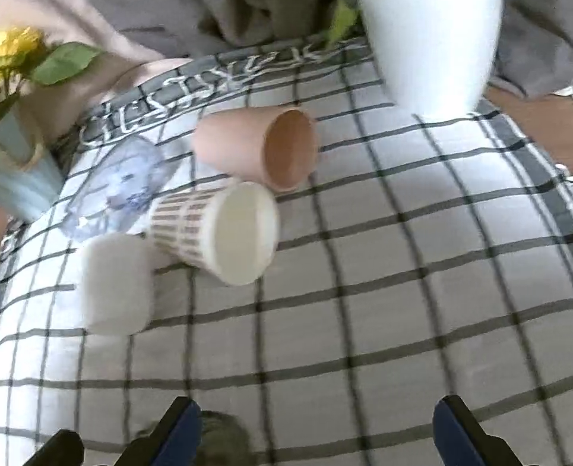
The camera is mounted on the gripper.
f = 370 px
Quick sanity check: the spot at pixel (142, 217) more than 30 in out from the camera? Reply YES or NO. NO.
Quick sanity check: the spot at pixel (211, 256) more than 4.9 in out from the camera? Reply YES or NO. YES.
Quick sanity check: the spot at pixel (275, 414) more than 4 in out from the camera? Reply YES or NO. YES.
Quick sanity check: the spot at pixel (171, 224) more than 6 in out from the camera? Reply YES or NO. YES.
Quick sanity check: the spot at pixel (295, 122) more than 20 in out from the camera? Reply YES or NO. NO.
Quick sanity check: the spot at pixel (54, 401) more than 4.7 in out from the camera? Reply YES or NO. YES.
